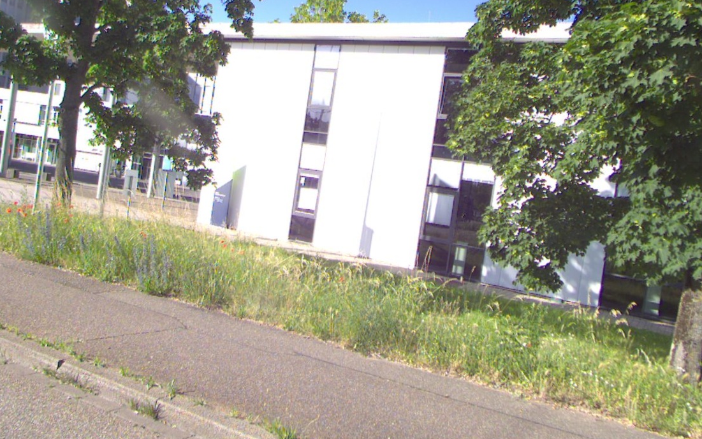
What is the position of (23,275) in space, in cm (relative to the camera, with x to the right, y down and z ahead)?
(-419, 69, 780)

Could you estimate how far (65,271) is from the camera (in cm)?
850

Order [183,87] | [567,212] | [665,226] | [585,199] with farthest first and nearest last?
1. [183,87]
2. [567,212]
3. [585,199]
4. [665,226]

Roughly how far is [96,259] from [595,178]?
22.8ft

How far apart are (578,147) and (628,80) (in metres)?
3.37

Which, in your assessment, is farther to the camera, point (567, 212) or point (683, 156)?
point (567, 212)

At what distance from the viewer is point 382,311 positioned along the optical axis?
662cm

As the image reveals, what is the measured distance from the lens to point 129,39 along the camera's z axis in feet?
45.4

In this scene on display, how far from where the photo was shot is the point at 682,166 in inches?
248

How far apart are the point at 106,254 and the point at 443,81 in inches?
624

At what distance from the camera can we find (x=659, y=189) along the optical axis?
21.2 ft

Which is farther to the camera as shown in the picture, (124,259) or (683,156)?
(124,259)

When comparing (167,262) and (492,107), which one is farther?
(492,107)

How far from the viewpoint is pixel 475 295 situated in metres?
17.3

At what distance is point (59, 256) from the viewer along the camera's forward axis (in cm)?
879

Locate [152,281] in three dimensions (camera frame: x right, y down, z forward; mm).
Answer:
(-2515, 747, 7824)

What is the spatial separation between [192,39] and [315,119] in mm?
17432

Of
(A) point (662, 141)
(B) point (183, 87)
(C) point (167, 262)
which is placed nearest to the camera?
(A) point (662, 141)

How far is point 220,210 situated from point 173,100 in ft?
31.9

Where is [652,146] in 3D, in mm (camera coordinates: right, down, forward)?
(2890, -680, 6263)

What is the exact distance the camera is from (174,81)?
587 inches

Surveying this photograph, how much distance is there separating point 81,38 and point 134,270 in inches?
284

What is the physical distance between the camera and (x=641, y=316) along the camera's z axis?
756 inches
